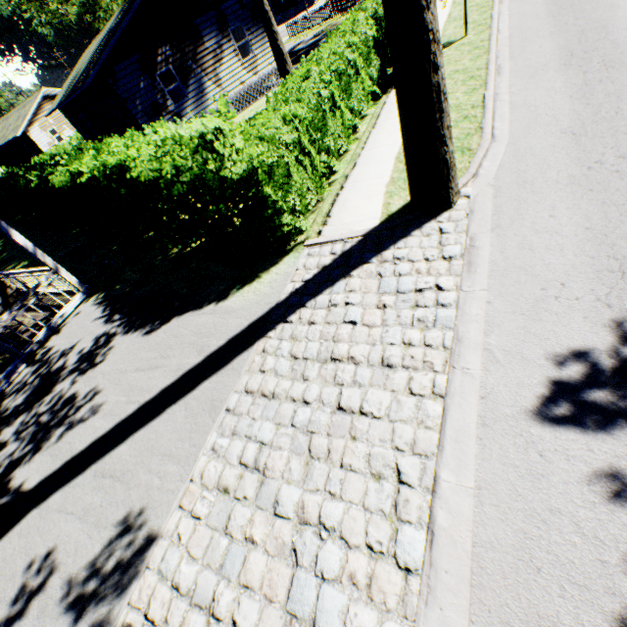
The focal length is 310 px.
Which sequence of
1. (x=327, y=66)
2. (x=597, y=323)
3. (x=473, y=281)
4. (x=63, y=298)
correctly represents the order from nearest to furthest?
1. (x=597, y=323)
2. (x=473, y=281)
3. (x=327, y=66)
4. (x=63, y=298)

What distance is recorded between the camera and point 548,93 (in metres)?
7.45

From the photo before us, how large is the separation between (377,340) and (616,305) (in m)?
2.90

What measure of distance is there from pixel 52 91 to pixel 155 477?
50885mm

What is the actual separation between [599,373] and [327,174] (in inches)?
311

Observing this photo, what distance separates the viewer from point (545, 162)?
5914 millimetres

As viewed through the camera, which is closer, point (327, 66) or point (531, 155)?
point (531, 155)

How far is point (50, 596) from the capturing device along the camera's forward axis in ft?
13.8

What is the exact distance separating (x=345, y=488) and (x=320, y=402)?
1.15 metres

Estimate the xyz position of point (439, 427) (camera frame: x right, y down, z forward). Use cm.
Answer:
(147, 133, 367)

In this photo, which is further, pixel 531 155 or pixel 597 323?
pixel 531 155

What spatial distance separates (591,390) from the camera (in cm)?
334

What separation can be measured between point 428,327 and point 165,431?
4585mm

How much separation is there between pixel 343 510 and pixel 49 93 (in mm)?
52774

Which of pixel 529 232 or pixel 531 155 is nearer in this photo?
pixel 529 232

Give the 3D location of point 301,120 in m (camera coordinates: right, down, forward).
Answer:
(-0.28, -4.46, 7.22)

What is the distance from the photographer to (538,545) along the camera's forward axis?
2764 millimetres

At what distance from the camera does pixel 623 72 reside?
6809 millimetres

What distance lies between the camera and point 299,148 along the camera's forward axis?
7.24 m

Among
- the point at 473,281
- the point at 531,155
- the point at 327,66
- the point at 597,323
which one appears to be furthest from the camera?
the point at 327,66

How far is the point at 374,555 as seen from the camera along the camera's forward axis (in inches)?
123

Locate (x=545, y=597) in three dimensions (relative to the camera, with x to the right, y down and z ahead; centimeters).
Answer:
(189, 232, 256)

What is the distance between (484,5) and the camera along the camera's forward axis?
13.8 m
